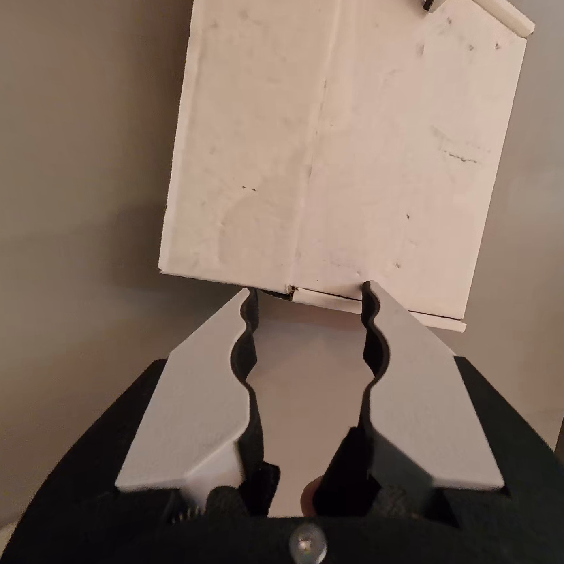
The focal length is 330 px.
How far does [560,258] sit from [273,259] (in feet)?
0.942

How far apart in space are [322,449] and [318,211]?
15.7 centimetres

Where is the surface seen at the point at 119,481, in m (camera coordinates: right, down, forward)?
(-0.030, 0.038, 0.060)

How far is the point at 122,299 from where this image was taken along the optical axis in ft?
0.542

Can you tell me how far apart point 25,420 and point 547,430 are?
0.414m

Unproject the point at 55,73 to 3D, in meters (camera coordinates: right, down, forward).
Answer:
(-0.091, -0.083, 0.155)

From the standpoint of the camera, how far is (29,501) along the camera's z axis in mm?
154

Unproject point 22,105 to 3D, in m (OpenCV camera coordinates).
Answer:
(-0.103, -0.069, 0.152)

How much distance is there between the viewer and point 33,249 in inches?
6.06

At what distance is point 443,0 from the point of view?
0.146 meters

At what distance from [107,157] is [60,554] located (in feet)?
0.502

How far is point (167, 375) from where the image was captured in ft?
0.281

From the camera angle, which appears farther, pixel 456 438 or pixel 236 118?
pixel 236 118

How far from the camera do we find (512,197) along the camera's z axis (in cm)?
24.7

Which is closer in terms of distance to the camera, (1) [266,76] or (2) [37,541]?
(2) [37,541]

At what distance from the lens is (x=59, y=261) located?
0.157 m

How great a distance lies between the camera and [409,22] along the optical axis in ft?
0.488

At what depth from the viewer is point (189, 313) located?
0.175 meters

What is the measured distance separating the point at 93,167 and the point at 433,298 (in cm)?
17.1

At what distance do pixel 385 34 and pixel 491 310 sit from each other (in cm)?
20.6
